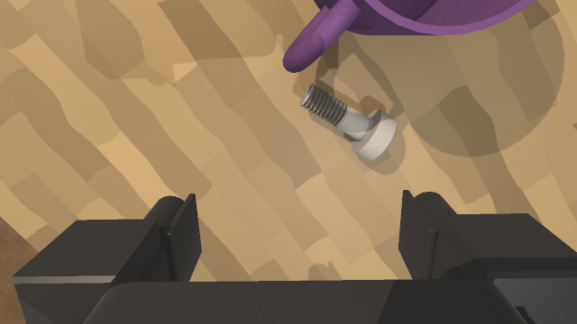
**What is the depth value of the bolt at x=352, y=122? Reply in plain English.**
22.4 cm, roughly.

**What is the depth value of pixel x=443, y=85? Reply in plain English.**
24.2 cm, roughly.

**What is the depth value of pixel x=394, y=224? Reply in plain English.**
27.2 cm, roughly.

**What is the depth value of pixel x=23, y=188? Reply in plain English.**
25.4 cm, roughly.

